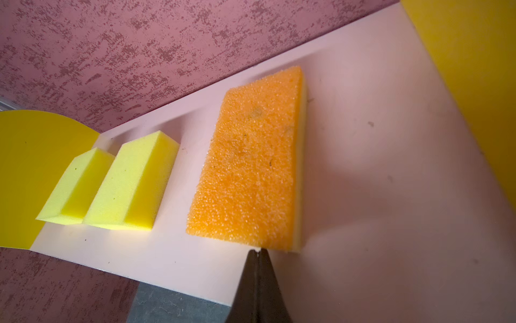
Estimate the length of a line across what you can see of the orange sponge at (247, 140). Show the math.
Physical size ≈ 11.2 cm
Opposite edges: (243, 244), (250, 82)
Size in pixels = √((250 − 243)² + (244 − 82)²) = 162 px
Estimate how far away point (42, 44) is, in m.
0.326
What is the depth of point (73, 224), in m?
0.239
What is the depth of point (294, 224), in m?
0.088
